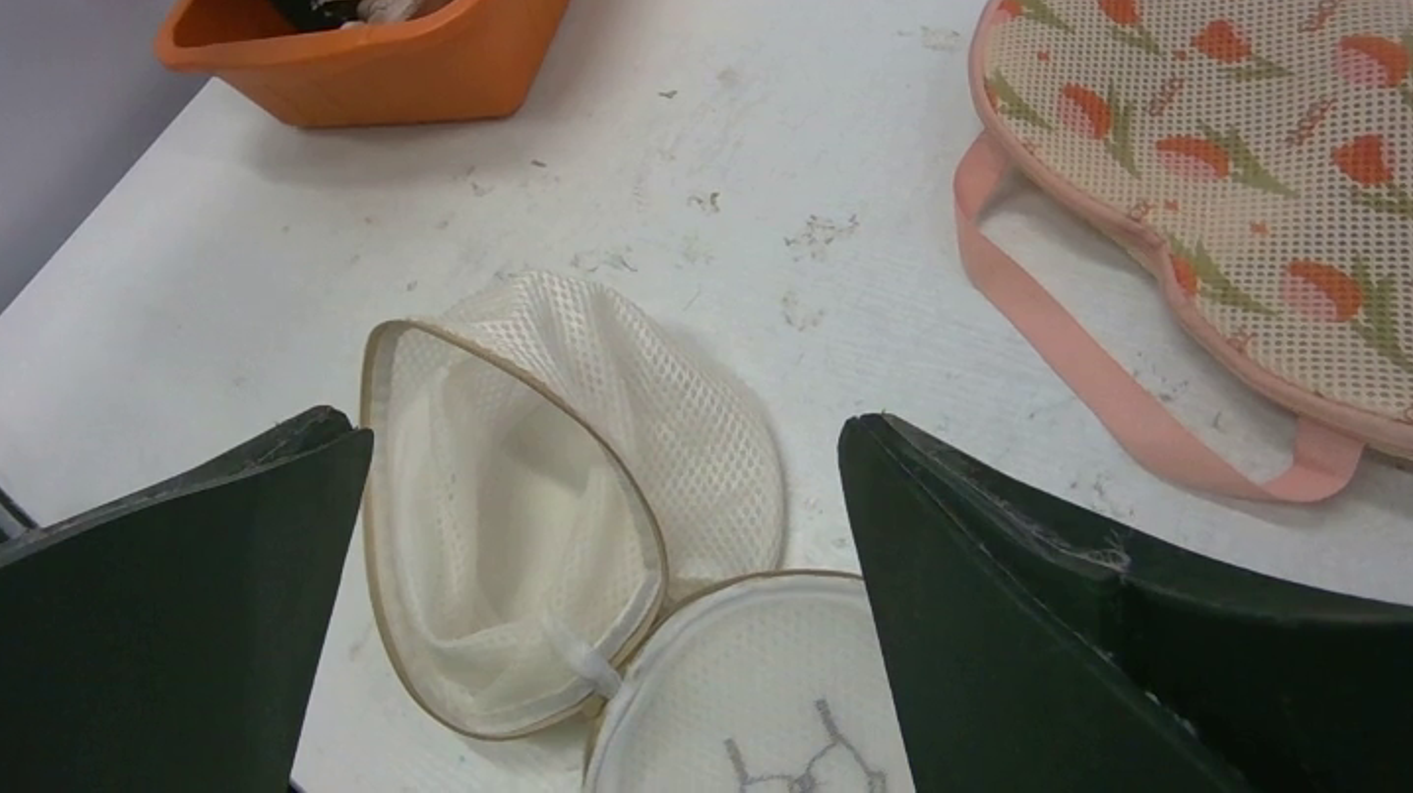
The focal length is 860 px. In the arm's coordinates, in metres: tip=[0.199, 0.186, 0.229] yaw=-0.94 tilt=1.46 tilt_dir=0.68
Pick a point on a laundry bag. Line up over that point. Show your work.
Laundry bag: at (1209, 63)
Going straight down, the gripper lands at: (819, 669)
Gap right in the picture ≈ 0.204 m
Gap up in the picture ≈ 0.225 m
Picture right, in the arm's axes = (cos(yaw), sin(yaw)) = (cos(-0.94), sin(-0.94)) = (0.590, -0.808)
Picture up, in the arm's axes = (-sin(yaw), cos(yaw)) = (0.808, 0.590)
Move = gap right * picture right + gap up * picture up = 0.204 * (0.590, -0.808) + 0.225 * (0.808, 0.590) = (0.302, -0.032) m
New position = tip + move = (0.199, 0.186) + (0.302, -0.032) = (0.501, 0.154) m
Distance to move = sqrt(0.302^2 + (-0.032)^2) = 0.304 m
Lined up before the move (within 0.02 m)? 0.304 >= 0.02, so no
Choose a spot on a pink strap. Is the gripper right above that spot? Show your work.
Pink strap: at (1146, 429)
Going straight down, the gripper lands at: (819, 669)
Gap right in the picture ≈ 0.138 m
Gap up in the picture ≈ 0.077 m
Picture right, in the arm's axes = (cos(yaw), sin(yaw)) = (cos(-0.94), sin(-0.94)) = (0.590, -0.808)
Picture up, in the arm's axes = (-sin(yaw), cos(yaw)) = (0.808, 0.590)
Move = gap right * picture right + gap up * picture up = 0.138 * (0.590, -0.808) + 0.077 * (0.808, 0.590) = (0.144, -0.066) m
New position = tip + move = (0.199, 0.186) + (0.144, -0.066) = (0.343, 0.120) m
Distance to move = sqrt(0.144^2 + (-0.066)^2) = 0.158 m
Lined up (within 0.02 m)? 0.158 >= 0.02, so no
